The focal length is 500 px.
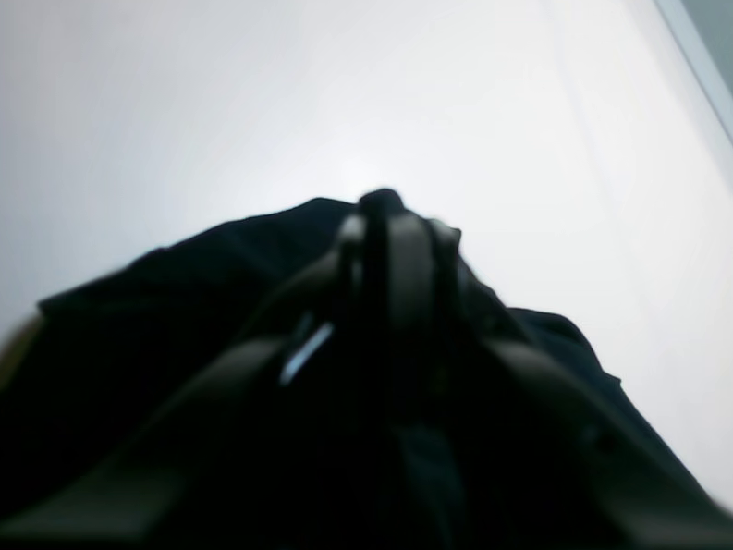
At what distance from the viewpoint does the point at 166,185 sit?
7.63 inches

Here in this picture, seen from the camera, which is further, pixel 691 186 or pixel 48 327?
pixel 691 186

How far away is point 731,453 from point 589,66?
1.069 ft

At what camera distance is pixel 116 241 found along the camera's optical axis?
178 mm

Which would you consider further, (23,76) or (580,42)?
(580,42)

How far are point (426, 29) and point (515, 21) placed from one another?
3.85 inches

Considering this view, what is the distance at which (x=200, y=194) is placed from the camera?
19.9 centimetres

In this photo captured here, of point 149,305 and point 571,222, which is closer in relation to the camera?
point 149,305

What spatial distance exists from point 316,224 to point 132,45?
10.0cm

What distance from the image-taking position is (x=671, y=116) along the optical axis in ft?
1.52

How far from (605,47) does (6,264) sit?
0.46m

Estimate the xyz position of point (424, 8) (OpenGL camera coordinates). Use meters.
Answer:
(0.036, 0.164, -0.310)

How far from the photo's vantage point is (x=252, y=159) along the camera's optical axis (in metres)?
0.22

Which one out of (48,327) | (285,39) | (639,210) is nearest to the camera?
(48,327)

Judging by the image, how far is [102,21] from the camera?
19.9cm

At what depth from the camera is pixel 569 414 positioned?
0.07 meters

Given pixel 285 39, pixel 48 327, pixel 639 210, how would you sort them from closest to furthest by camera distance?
pixel 48 327 < pixel 285 39 < pixel 639 210

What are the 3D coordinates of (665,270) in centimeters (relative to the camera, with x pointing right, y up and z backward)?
(23.5, 0.4, -38.3)

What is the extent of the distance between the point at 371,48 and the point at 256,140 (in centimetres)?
9.8

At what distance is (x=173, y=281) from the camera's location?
0.18 metres

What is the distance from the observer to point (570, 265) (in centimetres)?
31.7

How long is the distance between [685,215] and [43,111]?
460 millimetres

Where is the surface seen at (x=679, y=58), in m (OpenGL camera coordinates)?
(0.334, 0.230, -0.521)
